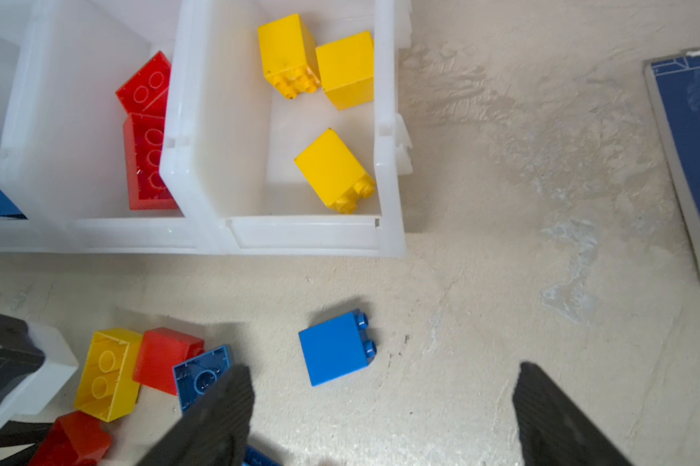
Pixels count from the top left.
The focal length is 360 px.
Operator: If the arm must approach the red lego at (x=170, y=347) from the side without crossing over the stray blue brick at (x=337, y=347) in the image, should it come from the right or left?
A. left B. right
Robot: A. left
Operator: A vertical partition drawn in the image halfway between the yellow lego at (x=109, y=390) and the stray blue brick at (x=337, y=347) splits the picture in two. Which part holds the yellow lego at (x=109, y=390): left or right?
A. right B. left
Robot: B. left
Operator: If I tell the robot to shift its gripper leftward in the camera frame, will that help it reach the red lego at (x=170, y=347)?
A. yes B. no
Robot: A. yes
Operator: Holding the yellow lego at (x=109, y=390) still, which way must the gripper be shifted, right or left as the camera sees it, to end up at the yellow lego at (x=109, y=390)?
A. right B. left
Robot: B. left
